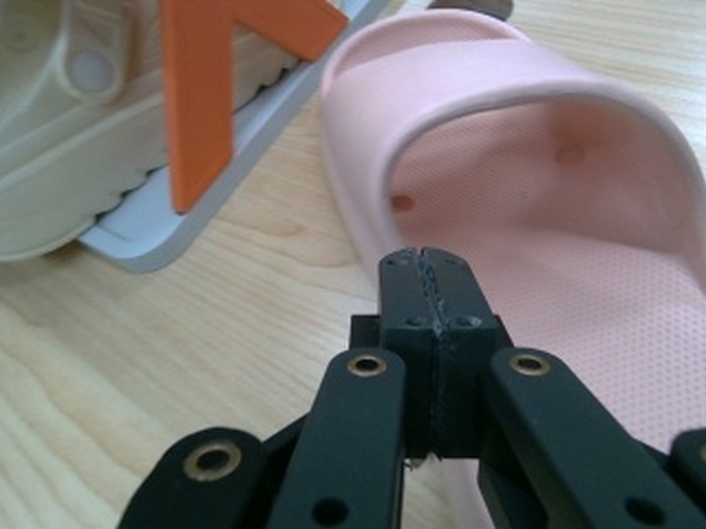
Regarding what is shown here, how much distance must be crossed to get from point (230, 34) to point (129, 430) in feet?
0.541

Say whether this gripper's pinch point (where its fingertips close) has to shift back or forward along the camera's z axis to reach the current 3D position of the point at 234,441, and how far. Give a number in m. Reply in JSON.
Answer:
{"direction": "back", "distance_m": 0.051}

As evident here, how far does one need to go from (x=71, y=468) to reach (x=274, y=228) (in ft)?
0.395

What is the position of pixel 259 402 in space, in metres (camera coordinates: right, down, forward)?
(-0.034, 0.050, 0.176)

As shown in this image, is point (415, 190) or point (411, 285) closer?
point (411, 285)

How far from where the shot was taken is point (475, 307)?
0.270ft

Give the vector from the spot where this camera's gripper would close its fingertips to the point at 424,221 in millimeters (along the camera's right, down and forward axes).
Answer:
(14, -24, 80)

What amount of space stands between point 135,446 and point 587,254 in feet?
0.587

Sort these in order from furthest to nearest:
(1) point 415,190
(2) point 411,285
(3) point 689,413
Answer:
(1) point 415,190 → (3) point 689,413 → (2) point 411,285

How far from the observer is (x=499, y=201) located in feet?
0.610

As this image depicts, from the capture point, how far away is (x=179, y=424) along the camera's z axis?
0.180 metres

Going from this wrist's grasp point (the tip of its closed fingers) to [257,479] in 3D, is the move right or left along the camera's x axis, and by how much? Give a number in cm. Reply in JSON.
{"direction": "left", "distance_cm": 2.6}

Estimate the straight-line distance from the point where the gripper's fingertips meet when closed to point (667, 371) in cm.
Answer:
8.0

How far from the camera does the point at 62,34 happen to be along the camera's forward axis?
19.2cm

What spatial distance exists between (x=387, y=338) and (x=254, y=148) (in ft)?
0.609

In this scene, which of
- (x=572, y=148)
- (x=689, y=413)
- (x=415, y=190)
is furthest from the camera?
(x=415, y=190)

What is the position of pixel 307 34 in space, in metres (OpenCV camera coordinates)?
(-0.023, -0.117, 0.244)

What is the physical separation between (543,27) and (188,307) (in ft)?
0.728

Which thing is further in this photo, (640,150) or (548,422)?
(640,150)

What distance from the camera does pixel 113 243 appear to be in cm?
22.4

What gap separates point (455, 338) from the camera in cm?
7.6

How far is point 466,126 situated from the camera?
7.75 inches

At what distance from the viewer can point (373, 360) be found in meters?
0.074

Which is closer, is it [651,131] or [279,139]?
[651,131]

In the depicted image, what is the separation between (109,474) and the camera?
17.7cm

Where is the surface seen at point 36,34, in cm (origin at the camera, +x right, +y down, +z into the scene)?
(-15.7, -11.5, 24.6)

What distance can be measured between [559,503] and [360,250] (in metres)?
0.143
